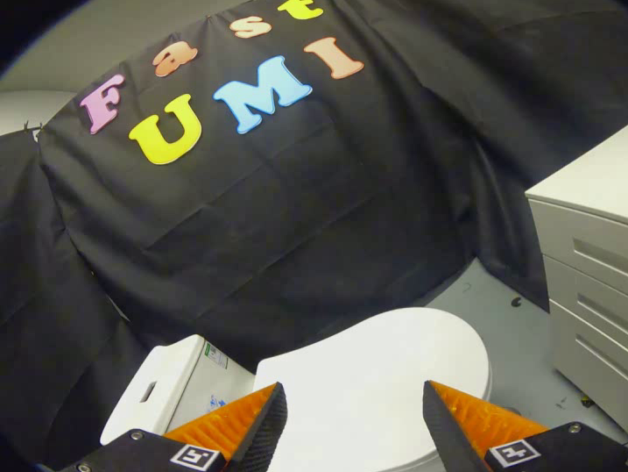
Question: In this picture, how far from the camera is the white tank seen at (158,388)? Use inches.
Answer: approximately 15.3 inches

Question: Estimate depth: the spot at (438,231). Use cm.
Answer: approximately 116.2 centimetres

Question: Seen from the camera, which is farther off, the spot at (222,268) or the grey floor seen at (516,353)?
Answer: the spot at (222,268)

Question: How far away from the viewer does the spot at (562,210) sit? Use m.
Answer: approximately 0.263 metres

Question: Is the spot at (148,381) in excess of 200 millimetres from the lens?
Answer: yes

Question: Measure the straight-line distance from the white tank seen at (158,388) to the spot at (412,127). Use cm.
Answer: approximately 127.4 centimetres

